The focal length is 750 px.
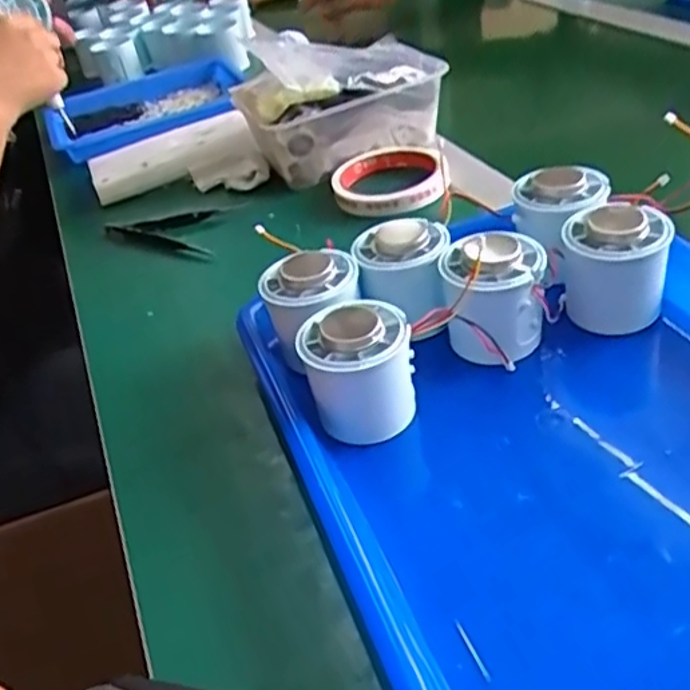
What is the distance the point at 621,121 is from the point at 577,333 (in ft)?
4.01

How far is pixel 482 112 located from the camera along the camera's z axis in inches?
56.43

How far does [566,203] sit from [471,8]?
0.97 metres

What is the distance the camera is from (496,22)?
1.21 meters

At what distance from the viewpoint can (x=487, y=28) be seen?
1218mm

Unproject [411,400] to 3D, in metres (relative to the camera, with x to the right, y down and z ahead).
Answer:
(0.033, 0.028, 0.376)

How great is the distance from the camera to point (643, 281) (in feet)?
1.27

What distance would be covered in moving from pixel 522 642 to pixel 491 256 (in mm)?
186

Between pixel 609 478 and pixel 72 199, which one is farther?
pixel 72 199

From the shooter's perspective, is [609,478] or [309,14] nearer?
[609,478]

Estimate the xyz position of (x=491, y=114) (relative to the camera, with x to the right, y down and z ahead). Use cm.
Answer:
(28.1, -44.2, 143.9)

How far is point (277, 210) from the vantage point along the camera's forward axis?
2.059ft

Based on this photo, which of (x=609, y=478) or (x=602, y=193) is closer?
(x=609, y=478)

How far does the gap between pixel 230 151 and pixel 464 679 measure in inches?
20.48

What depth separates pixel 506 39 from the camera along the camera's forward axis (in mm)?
1272

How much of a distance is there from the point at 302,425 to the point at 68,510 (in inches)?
20.21

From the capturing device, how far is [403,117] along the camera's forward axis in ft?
2.04

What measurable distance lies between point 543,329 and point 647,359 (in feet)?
0.23

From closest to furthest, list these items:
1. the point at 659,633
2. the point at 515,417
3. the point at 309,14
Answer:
the point at 659,633 → the point at 515,417 → the point at 309,14

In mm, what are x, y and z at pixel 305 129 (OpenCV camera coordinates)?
(-31, -171, 597)

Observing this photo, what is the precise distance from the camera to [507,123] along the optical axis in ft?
4.81

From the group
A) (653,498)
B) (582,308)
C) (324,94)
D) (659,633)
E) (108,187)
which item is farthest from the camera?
(108,187)

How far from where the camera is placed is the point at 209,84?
887mm
